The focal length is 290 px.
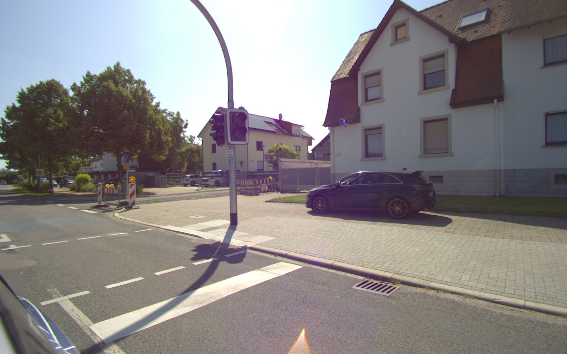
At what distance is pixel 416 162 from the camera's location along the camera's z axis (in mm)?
14964

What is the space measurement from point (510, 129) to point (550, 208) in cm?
470

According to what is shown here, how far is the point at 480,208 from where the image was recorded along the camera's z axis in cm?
938

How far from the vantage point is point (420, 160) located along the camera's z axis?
14800mm

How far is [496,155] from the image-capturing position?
41.4 feet

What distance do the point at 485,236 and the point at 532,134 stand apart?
8.55 metres

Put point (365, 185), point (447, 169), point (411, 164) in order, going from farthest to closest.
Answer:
point (411, 164) → point (447, 169) → point (365, 185)

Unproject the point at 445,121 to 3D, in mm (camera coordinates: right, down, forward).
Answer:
(7971, -2565, 14154)

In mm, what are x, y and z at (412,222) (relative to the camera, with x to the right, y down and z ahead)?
(3633, 1220, 7990)

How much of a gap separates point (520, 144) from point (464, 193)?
9.31ft

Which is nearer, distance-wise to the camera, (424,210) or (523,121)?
(424,210)

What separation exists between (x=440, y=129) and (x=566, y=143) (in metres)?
4.50

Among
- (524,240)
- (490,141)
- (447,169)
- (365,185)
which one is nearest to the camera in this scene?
(524,240)

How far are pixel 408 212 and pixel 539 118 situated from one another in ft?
26.4

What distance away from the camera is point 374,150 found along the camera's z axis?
56.3 feet

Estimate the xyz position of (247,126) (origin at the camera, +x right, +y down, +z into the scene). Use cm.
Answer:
(-93, -137, 850)

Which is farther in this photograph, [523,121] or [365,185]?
[523,121]

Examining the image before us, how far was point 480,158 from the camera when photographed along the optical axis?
13064mm

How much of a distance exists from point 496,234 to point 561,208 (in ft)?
14.4

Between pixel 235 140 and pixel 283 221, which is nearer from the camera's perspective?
pixel 235 140

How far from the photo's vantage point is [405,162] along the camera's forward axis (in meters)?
15.3

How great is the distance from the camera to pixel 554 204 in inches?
373

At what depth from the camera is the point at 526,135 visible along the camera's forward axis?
1191cm
